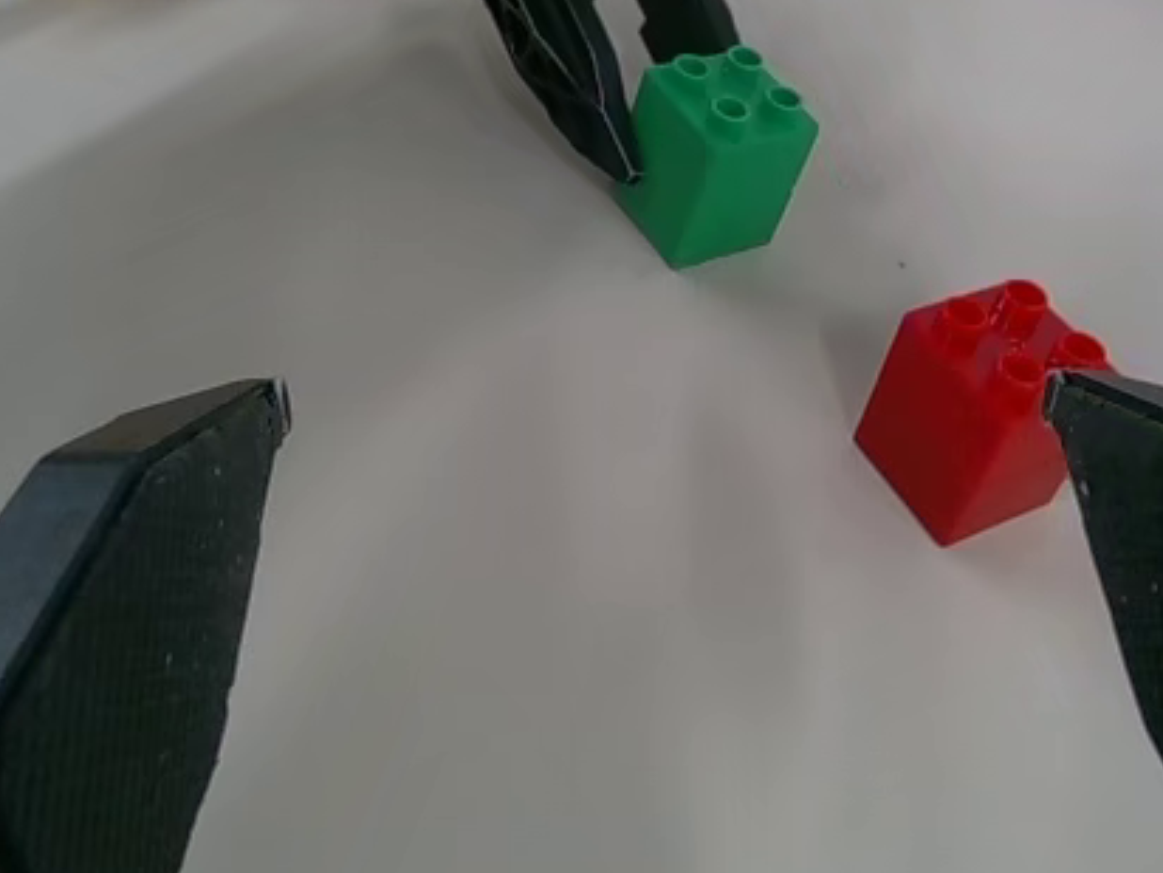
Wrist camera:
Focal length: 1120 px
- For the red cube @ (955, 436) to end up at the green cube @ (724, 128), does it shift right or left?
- Left
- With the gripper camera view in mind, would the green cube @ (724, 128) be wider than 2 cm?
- Yes
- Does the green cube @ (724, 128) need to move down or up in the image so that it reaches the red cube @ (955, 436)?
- Down
